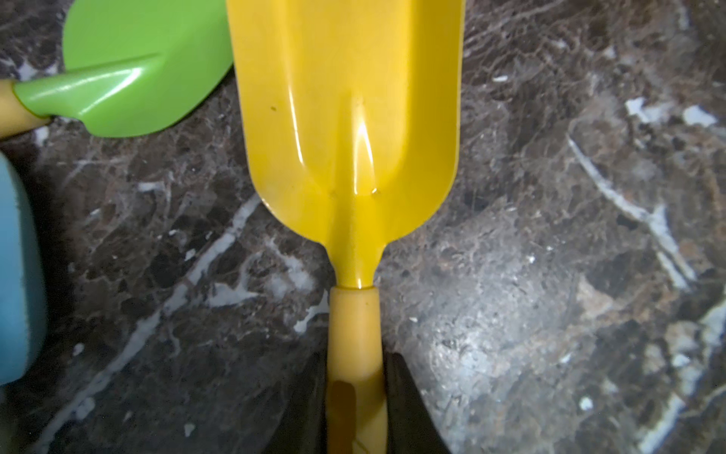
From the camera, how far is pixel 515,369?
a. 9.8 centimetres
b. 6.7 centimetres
a.
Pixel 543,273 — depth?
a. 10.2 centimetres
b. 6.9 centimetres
a.
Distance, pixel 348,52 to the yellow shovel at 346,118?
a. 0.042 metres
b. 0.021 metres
b.
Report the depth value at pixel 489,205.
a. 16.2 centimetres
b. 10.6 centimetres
b.
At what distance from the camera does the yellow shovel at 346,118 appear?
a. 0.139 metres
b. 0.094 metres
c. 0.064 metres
b.
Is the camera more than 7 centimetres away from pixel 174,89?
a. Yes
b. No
a.
